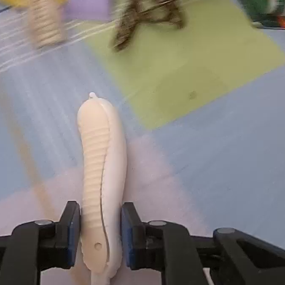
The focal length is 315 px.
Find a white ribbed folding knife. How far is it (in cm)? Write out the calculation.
Location: (101, 159)
Edges: (82, 194), (124, 193)
Size in the image = √((124 - 82)² + (194 - 193)²) = 42 px
True size ≈ 2.1 cm
Depth = focal length · true size / size in the image = 315 · 2.1 / 42 = 15.8 cm
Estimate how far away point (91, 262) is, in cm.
14.1
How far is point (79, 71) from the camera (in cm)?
22.5
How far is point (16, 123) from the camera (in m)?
0.20
